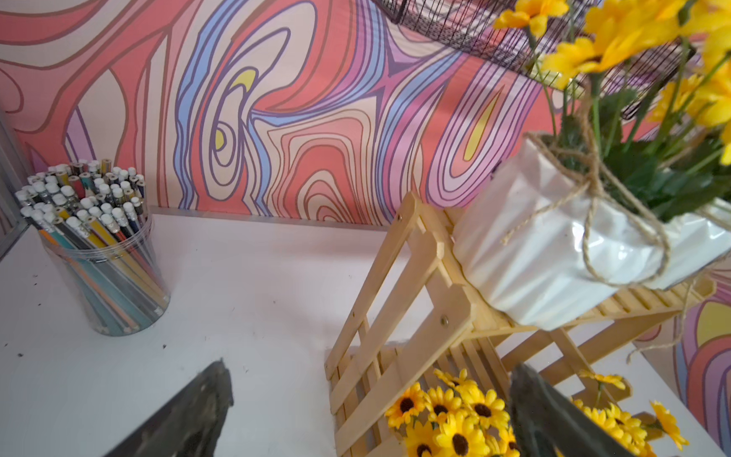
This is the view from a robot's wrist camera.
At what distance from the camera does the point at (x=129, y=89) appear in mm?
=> ~380 millimeters
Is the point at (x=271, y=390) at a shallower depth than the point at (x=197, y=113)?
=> yes
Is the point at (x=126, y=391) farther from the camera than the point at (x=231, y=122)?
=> no
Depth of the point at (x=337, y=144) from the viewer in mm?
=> ~513 millimeters
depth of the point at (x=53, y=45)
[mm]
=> ~330 millimeters
